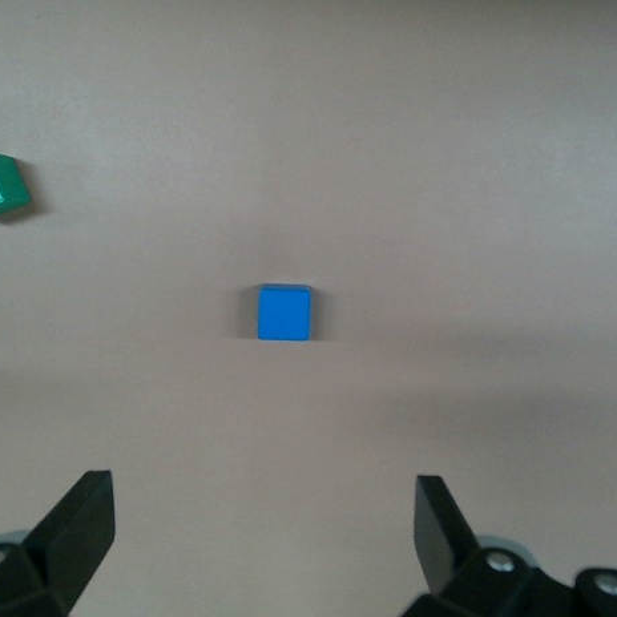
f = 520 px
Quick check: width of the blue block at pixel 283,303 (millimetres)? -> 49 millimeters.
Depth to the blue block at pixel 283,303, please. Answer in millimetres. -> 491 millimeters.
